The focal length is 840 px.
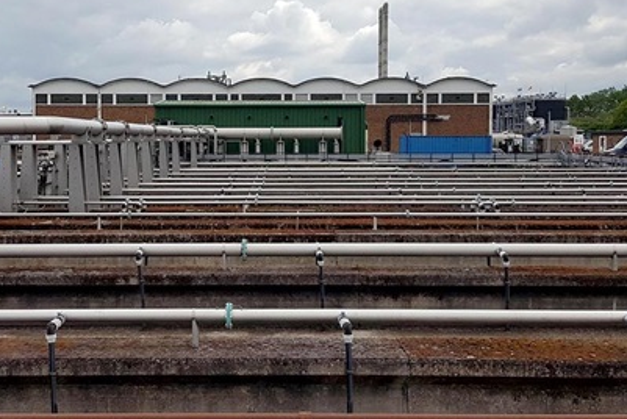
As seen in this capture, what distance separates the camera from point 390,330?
8.01m

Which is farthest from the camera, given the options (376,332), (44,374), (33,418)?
(376,332)

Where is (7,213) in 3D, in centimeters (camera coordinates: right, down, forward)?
(-534, 7, 1437)

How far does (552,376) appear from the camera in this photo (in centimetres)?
642

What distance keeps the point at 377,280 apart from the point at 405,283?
0.33m

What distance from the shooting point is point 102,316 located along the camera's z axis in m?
6.87

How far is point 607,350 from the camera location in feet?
22.3

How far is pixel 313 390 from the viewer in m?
6.46

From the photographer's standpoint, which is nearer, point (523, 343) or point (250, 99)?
point (523, 343)

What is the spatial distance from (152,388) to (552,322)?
3.29 meters

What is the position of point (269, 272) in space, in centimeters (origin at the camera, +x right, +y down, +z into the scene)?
(-51, 74, 975)

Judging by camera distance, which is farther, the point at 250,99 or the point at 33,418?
the point at 250,99

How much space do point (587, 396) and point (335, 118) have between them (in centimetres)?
3951

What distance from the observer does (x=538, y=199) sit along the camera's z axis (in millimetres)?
18990

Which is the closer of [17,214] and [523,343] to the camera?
[523,343]

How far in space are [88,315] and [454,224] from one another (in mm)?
7978

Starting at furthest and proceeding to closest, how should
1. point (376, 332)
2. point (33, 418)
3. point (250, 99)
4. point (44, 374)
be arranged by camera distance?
point (250, 99) → point (376, 332) → point (44, 374) → point (33, 418)

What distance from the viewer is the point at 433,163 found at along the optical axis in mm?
34330

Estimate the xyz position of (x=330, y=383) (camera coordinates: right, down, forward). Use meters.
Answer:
(0.13, 1.34, 6.45)

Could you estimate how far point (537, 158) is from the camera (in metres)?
37.8

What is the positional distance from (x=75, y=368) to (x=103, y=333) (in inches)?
74.0

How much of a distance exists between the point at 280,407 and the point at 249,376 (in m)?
0.35

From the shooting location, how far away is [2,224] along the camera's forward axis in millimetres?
13901
